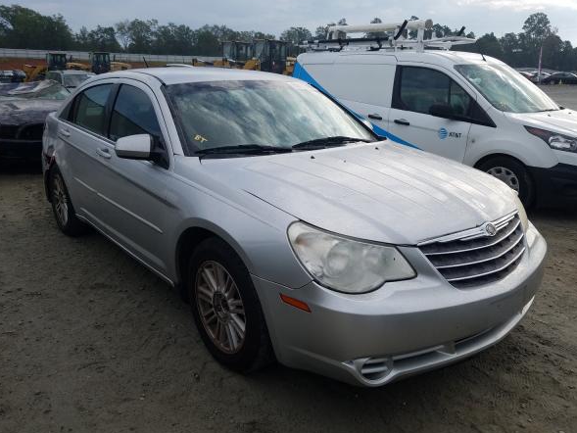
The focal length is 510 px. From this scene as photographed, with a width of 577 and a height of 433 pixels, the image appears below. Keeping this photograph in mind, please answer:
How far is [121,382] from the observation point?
277cm

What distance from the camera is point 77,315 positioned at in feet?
11.5

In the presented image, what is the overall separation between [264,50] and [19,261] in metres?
23.4

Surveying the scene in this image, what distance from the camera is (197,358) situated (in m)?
3.00

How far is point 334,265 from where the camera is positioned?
7.38 ft

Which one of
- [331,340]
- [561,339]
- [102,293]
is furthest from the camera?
[102,293]

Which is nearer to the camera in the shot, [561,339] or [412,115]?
[561,339]

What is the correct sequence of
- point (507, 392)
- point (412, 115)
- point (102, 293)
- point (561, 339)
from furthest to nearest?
point (412, 115)
point (102, 293)
point (561, 339)
point (507, 392)

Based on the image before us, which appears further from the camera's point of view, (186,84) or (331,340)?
(186,84)

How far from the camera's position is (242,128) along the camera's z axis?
3.34m

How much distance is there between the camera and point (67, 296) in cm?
380

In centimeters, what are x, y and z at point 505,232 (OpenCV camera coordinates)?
(117, 9, 271)

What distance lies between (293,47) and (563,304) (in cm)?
2659

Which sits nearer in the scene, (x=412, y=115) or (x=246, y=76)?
(x=246, y=76)

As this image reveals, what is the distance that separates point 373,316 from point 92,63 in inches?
1408

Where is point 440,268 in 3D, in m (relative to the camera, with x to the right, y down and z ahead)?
(0.70, 0.24, 2.32)

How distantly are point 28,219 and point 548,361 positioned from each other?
5287 mm

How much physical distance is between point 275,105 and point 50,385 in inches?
89.8

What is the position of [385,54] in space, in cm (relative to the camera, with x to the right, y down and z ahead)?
(136, -227, 707)

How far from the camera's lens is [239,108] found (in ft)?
11.4

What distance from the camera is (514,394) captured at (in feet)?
8.75

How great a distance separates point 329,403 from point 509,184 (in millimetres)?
4320

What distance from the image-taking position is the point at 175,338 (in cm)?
323
